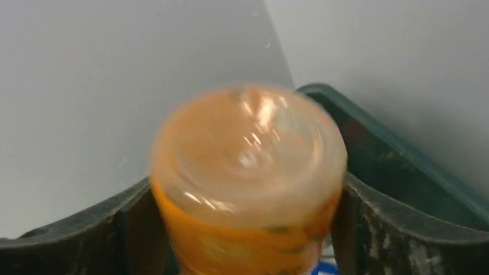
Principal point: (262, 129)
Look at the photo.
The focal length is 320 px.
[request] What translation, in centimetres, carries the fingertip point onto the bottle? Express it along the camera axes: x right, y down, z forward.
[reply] (0.0, -0.3, -2.7)
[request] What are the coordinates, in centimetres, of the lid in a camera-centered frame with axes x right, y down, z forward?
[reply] (-0.6, 1.1, 12.8)
